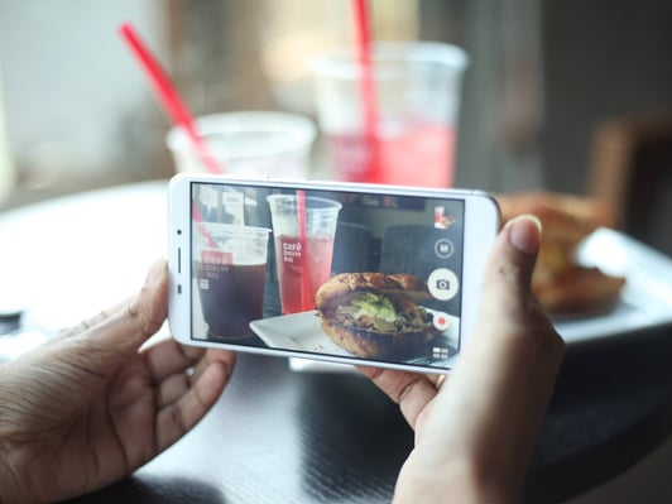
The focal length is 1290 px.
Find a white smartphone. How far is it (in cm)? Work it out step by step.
Pixel: (327, 268)
Edge pixels: (171, 260), (481, 276)
Size in the image = √((481 - 171)² + (276 - 260)²) = 310 px
Real size ≈ 15.0 cm
Depth = focal length · real size / size in the image = 1290 · 15.0 / 310 = 62.4 cm
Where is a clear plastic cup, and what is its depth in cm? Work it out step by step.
Pixel: (398, 113)
Edge pixels: (322, 133), (460, 94)
Size in the image = √((460 - 322)² + (133 - 94)²) = 143 px
Real size ≈ 9.7 cm
Depth = focal length · real size / size in the image = 1290 · 9.7 / 143 = 87.5 cm
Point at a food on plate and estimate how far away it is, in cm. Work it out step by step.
Pixel: (561, 250)
Edge pixels: (541, 192), (591, 312)
Size in the image = √((591 - 541)² + (312 - 192)²) = 130 px
Real size ≈ 7.9 cm
Depth = focal length · real size / size in the image = 1290 · 7.9 / 130 = 78.4 cm
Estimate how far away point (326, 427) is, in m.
0.666
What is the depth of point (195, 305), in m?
0.642
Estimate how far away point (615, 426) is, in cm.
66.3
